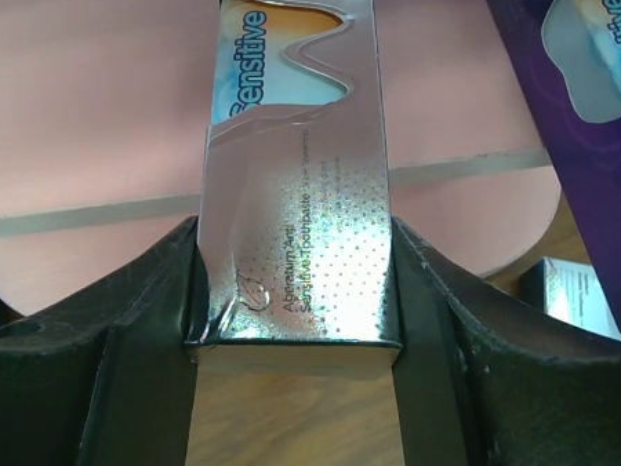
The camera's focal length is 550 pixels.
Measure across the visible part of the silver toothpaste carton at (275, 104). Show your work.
True span: about 4.5 cm
Opposite edges: (212, 101), (381, 110)
Span in pixels = sqrt((381 - 212)^2 + (110 - 101)^2) = 169 px
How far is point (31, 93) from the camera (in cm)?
19.0
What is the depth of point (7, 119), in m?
0.184
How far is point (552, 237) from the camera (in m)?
0.381
